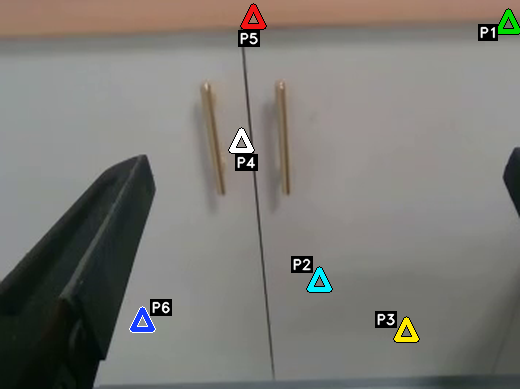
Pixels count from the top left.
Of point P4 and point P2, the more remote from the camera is point P2.
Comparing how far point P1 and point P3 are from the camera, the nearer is point P1.
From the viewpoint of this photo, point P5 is 47 centimeters away.
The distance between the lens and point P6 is 77 centimeters.
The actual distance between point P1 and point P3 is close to 51 centimeters.
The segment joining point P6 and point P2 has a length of 29 centimeters.
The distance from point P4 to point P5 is 15 centimeters.
